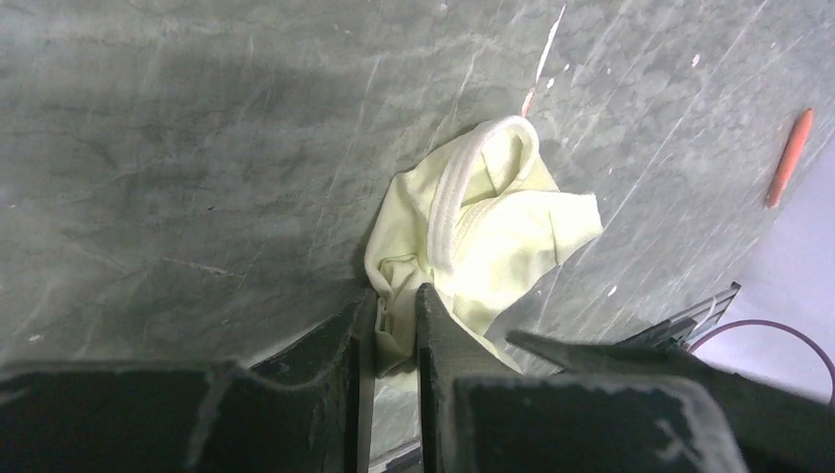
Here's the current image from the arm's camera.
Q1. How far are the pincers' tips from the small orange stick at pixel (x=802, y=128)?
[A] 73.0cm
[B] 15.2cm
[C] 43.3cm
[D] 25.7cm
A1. C

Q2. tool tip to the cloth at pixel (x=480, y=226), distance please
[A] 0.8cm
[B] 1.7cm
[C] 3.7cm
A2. C

